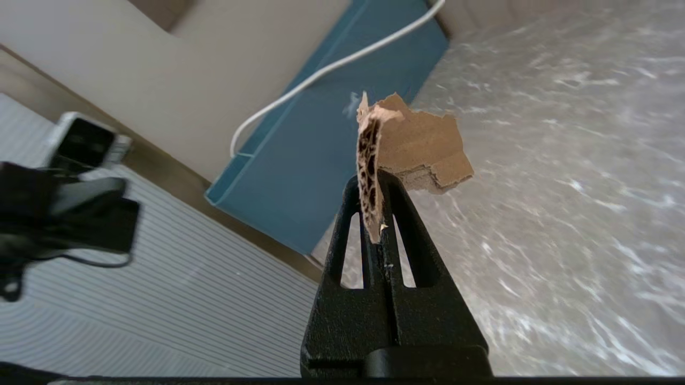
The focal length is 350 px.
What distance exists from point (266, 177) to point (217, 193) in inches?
5.29

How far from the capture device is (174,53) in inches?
22.72

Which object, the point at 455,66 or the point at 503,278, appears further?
the point at 455,66

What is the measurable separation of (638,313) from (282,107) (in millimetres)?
535

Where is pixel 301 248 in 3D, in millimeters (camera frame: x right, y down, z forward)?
(-71, 92, 586)

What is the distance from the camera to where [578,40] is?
16.92 inches

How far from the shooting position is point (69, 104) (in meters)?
0.518

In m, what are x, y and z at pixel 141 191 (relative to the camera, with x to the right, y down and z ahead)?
(-0.373, -0.006, 0.637)

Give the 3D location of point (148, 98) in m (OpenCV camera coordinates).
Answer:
(-0.324, -0.160, 0.572)

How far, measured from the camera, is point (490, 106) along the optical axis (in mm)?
477

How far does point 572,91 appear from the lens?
0.391 m

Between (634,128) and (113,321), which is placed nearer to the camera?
(634,128)

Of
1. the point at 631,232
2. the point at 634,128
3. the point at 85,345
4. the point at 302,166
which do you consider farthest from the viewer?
the point at 85,345

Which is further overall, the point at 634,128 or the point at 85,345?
the point at 85,345

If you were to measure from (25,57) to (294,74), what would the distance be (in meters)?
0.406

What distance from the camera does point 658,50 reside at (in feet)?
1.129

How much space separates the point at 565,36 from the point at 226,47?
1.729ft

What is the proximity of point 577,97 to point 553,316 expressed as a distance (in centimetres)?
25.0

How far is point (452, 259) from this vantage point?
37.7 cm

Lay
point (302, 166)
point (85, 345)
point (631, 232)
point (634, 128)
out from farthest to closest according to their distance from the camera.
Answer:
point (85, 345)
point (302, 166)
point (634, 128)
point (631, 232)

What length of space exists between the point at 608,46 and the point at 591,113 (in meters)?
0.100

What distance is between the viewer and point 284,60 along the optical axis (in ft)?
2.153

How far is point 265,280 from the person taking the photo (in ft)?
2.680
